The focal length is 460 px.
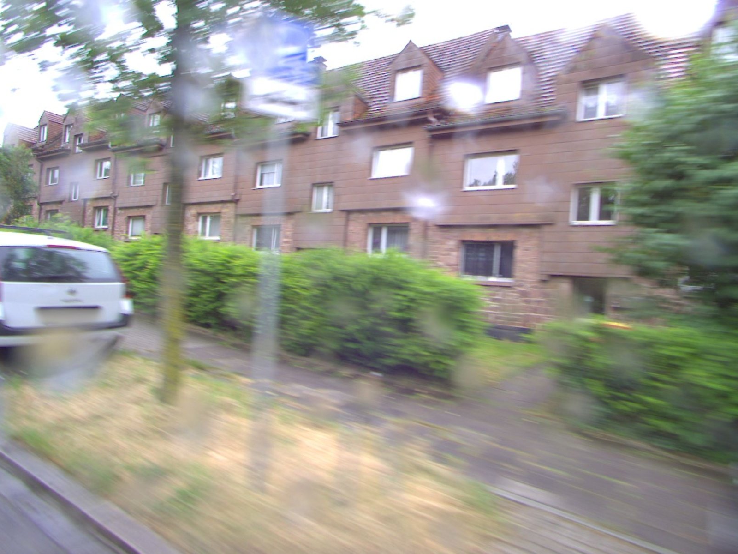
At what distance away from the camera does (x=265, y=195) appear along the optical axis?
19.1 meters

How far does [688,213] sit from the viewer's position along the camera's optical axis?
478cm

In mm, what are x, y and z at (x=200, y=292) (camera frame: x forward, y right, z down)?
(8572, -3105, 273)

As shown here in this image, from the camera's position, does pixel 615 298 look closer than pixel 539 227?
Yes

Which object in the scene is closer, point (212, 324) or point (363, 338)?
point (363, 338)

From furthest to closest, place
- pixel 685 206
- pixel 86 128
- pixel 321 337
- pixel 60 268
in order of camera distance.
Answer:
pixel 321 337 > pixel 60 268 > pixel 685 206 > pixel 86 128

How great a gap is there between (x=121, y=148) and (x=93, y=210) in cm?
2679

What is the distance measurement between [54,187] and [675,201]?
1347 inches

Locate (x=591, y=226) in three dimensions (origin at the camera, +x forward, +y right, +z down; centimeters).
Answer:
(1201, 599, -131)

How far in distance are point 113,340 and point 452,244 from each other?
10.6m

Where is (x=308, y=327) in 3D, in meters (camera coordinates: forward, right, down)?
(7.11, -0.93, 0.75)

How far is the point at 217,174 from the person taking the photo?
71.1 feet

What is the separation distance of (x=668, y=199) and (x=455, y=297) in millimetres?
2890

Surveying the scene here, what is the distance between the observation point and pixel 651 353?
464 cm

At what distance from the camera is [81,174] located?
2801cm

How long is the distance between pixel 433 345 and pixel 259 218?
14.8 meters

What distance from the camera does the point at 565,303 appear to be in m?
12.4

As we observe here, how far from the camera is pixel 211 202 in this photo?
2126 cm

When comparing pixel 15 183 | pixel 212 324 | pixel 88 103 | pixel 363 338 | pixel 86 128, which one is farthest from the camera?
pixel 15 183

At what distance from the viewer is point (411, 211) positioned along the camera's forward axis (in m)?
15.3

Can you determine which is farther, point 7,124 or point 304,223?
point 7,124

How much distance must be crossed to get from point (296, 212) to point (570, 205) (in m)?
10.1

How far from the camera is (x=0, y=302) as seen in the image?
194 inches
